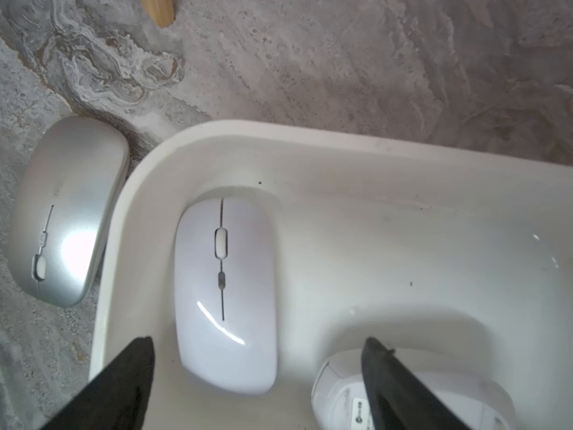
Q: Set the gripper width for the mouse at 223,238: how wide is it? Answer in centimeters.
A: Roughly 5.6 cm.
